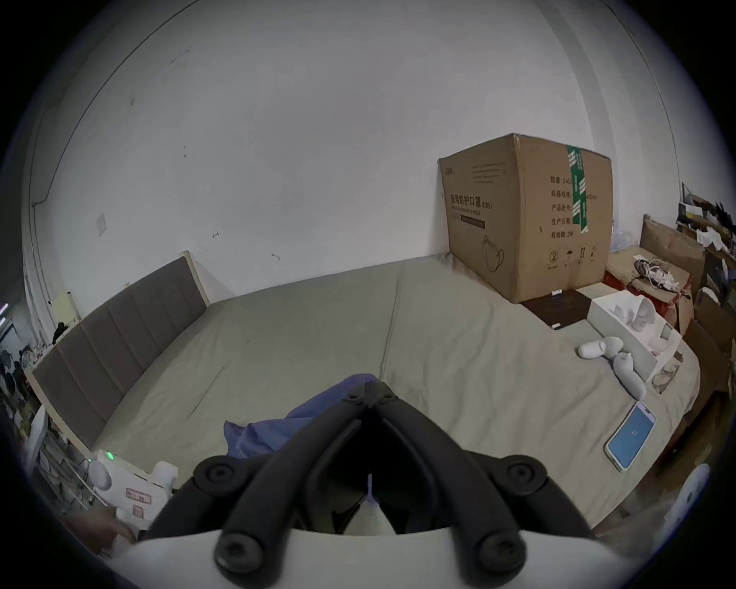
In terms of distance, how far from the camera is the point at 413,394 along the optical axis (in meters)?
0.387

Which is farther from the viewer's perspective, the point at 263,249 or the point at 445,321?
the point at 263,249

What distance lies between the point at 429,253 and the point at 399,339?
72.1 cm

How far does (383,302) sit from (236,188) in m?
0.973

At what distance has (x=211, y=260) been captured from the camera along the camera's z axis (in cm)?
108.7

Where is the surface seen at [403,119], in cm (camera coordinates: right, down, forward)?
(17.3, -85.5, 82.8)

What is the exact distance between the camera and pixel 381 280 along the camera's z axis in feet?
3.054

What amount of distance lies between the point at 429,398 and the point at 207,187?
1.393 meters

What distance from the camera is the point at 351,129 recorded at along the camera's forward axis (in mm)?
847

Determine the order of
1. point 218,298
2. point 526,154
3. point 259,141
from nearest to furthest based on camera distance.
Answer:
point 526,154
point 259,141
point 218,298

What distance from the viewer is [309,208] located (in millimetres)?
1009

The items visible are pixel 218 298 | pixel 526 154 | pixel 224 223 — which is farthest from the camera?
pixel 218 298

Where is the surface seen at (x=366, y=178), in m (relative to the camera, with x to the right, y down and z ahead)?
(-0.008, -0.565, 0.959)

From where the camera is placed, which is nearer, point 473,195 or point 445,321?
point 445,321

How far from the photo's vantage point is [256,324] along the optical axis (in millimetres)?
789

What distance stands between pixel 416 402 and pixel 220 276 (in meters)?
1.294

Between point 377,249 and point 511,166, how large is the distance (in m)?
0.764

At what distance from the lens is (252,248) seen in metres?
1.079

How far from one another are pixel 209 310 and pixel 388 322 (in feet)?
3.605

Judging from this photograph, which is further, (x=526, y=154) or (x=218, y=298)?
(x=218, y=298)

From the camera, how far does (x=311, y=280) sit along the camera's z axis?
112.6 centimetres

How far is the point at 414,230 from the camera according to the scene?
1079 millimetres

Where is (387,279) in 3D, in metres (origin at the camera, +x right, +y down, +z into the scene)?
(0.083, -0.064, 0.926)
